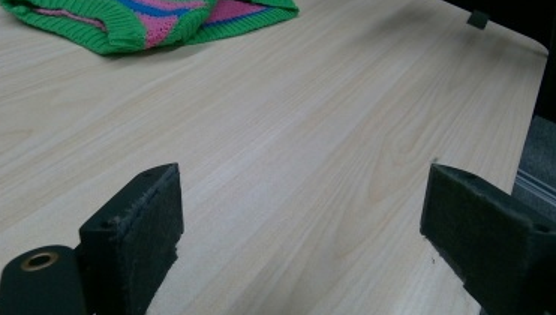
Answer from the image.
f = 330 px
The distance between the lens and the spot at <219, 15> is 0.285 m.
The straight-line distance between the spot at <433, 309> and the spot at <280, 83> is 0.172 m.
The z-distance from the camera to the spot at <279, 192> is 0.179 m.
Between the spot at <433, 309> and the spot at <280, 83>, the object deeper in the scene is the spot at <280, 83>.
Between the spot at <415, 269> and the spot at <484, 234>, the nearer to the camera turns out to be the spot at <484, 234>.
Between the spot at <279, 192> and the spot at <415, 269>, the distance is 0.080 m.
